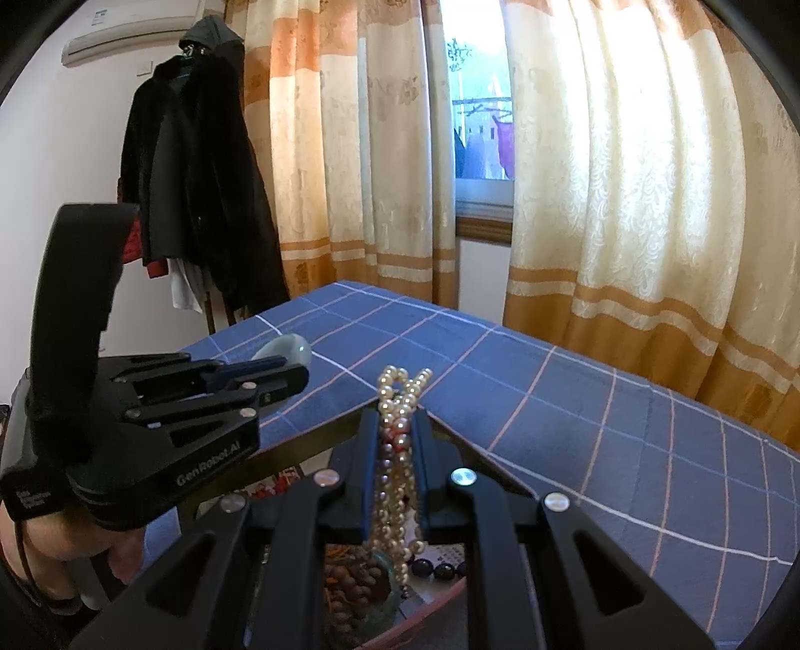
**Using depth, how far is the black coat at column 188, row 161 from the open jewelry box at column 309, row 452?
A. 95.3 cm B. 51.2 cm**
A.

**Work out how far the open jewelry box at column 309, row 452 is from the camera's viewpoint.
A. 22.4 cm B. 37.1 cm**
A.

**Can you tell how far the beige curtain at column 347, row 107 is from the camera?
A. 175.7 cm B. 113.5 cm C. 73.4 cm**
C.

